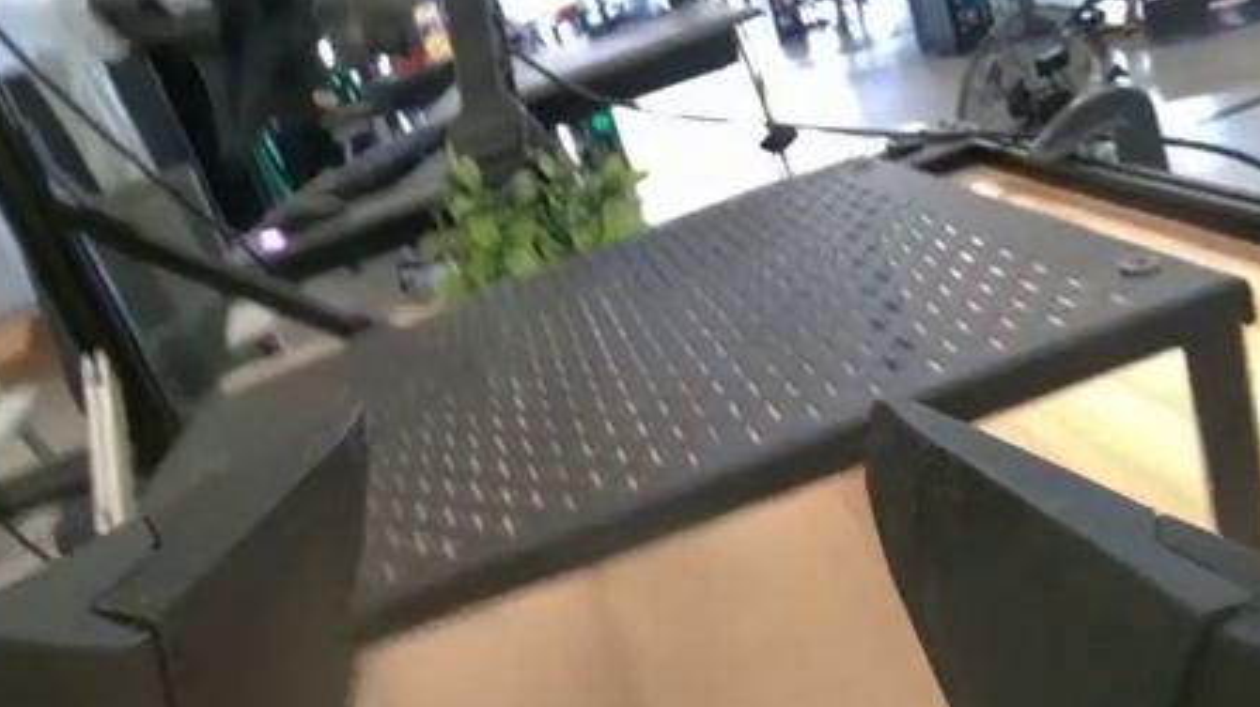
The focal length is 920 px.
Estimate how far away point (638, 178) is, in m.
0.600
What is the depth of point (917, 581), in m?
0.095
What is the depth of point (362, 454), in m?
0.099
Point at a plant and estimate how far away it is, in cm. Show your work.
Location: (525, 221)
Edges: (442, 225), (642, 214)
Span in the image = √((642 - 442)² + (225 - 214)²) = 200 px
Physical span ≈ 13.3 cm
Depth = focal length × physical span / span in the image = 920 × 13.3 / 200 = 61.2 cm
